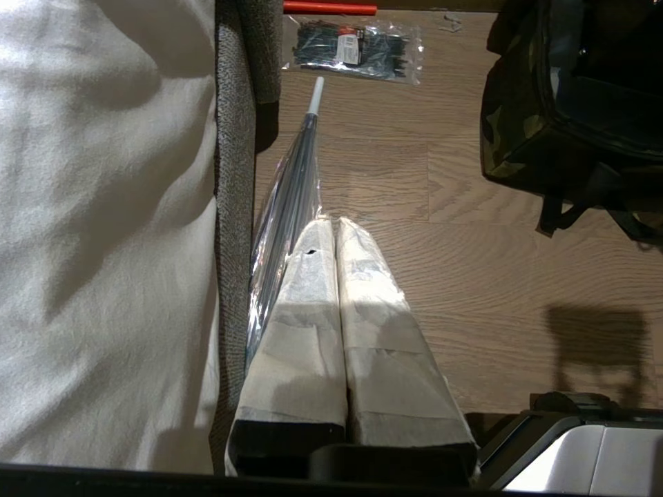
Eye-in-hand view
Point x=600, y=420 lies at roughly 402 mm from the camera.
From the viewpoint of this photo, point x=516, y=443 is 429 mm away.
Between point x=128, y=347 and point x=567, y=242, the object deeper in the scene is point x=567, y=242.
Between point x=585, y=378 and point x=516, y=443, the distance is 299 mm.
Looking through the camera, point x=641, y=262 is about 704 mm away.
